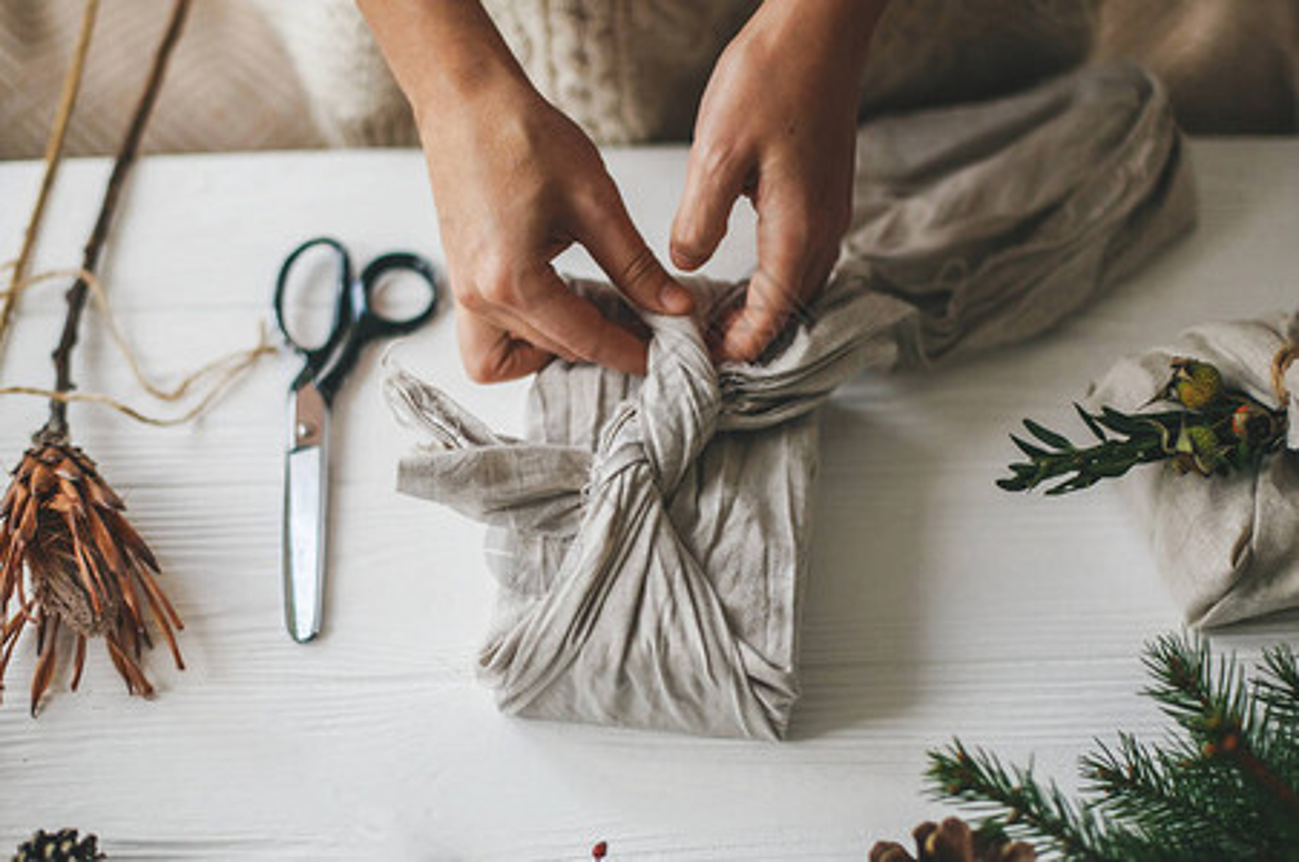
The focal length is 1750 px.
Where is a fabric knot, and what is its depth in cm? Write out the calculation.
Position in the image: (668, 406)
Opposite edges: (659, 492), (694, 323)
Size in pixels = sqrt((694 - 659)^2 + (492 - 323)^2) = 173 px
Physical size ≈ 8.1 cm
Depth = focal length * physical size / size in pixels = 1750 * 8.1 / 173 = 81.9 cm
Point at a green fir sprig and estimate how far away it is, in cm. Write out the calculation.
Position in the image: (1153, 438)
Opposite edges: (998, 481), (1283, 412)
Size in pixels = sqrt((1283 - 998)^2 + (481 - 412)^2) = 293 px
Physical size ≈ 13.7 cm
Depth = focal length * physical size / size in pixels = 1750 * 13.7 / 293 = 81.8 cm
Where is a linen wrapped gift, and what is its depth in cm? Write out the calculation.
Position in the image: (734, 446)
Opposite edges: (481, 670), (1153, 84)
Size in pixels = sqrt((1153 - 481)^2 + (670 - 84)^2) = 892 px
Physical size ≈ 42.4 cm
Depth = focal length * physical size / size in pixels = 1750 * 42.4 / 892 = 83.2 cm
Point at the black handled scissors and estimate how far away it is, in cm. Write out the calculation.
Position in the image: (317, 412)
Opposite edges: (288, 630), (377, 257)
Size in pixels = sqrt((377 - 288)^2 + (630 - 257)^2) = 383 px
Physical size ≈ 19.7 cm
Depth = focal length * physical size / size in pixels = 1750 * 19.7 / 383 = 90.0 cm
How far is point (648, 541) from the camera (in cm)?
80.5
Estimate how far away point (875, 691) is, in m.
0.834
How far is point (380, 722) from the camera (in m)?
0.832
